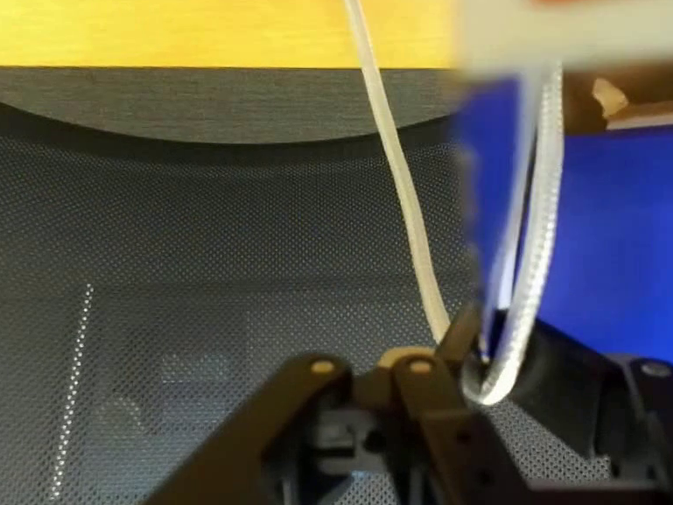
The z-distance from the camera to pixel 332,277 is 0.43 m.
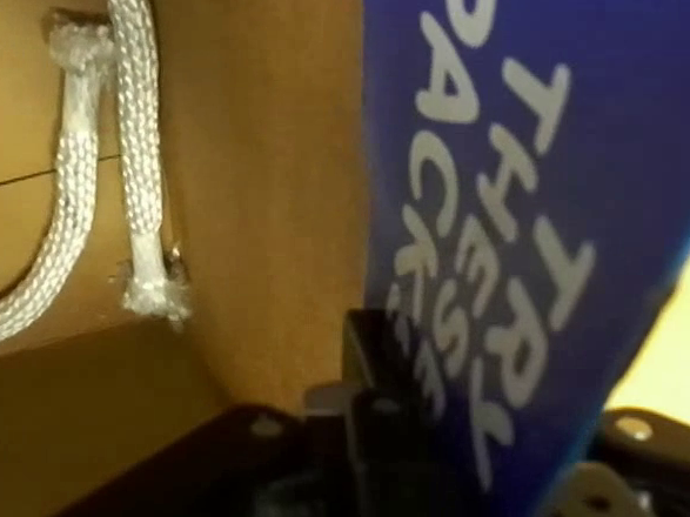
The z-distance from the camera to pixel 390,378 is 0.14 m.
